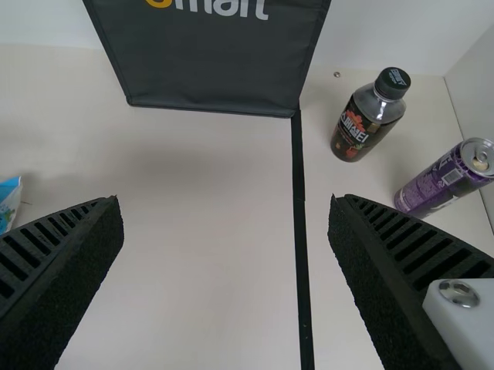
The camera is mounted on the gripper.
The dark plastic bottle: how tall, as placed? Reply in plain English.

As it sits, the dark plastic bottle is 16.5 cm tall.

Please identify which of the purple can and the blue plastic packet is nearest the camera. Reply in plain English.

Out of the purple can and the blue plastic packet, closest to the camera is the purple can.

